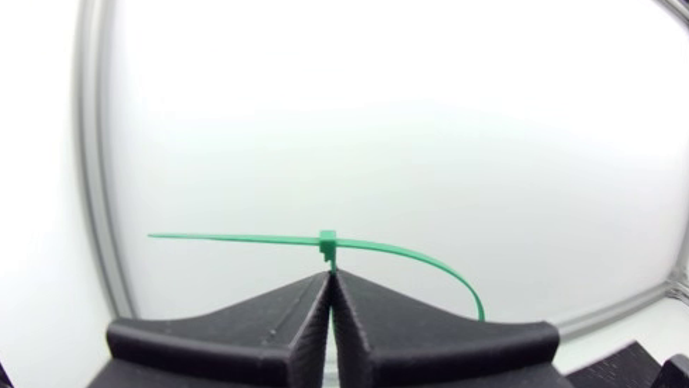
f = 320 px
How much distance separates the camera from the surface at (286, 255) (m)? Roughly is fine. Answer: Approx. 0.44 meters
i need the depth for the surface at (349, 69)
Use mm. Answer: Approx. 384 millimeters
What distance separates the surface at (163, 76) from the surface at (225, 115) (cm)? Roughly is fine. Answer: Approx. 11 centimeters
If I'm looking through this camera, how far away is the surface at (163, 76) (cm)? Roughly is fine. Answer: Approx. 37 centimeters
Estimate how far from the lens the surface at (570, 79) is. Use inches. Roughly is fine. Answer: Approx. 16 inches
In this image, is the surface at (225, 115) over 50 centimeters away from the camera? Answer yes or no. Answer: No
